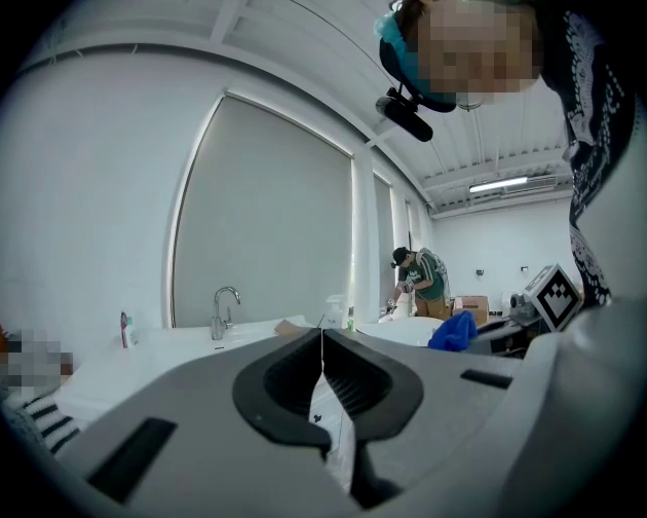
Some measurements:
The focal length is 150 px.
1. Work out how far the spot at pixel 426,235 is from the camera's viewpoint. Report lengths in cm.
The depth of the spot at pixel 426,235 is 317.2 cm.
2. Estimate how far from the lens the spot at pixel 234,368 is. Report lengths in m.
Relative to the camera, the spot at pixel 234,368 sits at a depth of 0.056 m.
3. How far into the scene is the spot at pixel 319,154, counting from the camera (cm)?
The camera sees the spot at pixel 319,154 at a depth of 143.2 cm.
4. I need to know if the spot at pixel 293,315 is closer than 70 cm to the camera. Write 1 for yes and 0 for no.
0
